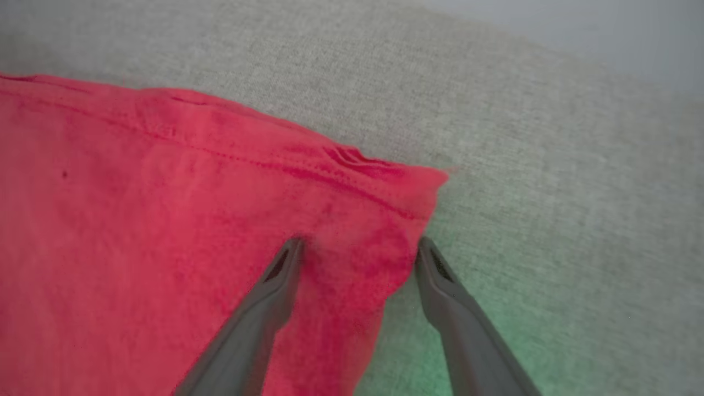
3D distance between the spot at pixel (x=532, y=242) and the spot at pixel (x=531, y=122) = 5.8 cm
distance camera to the spot at pixel (x=477, y=97) = 13.6 cm
proximity winner the spot at pixel (x=357, y=56) vs the spot at pixel (x=532, y=242) = the spot at pixel (x=532, y=242)
real distance the spot at pixel (x=534, y=91) to the spot at pixel (x=312, y=117) = 11.2 cm
the spot at pixel (x=534, y=91) distance to camera = 13.5 cm
